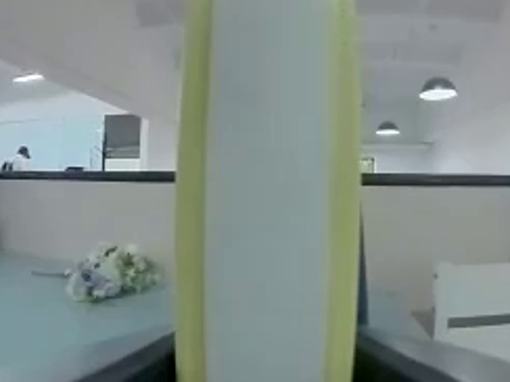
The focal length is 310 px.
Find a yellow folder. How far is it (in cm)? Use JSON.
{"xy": [266, 170], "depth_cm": 7.9}
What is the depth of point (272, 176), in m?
0.079
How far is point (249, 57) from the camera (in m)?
0.081
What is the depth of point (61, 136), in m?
4.844
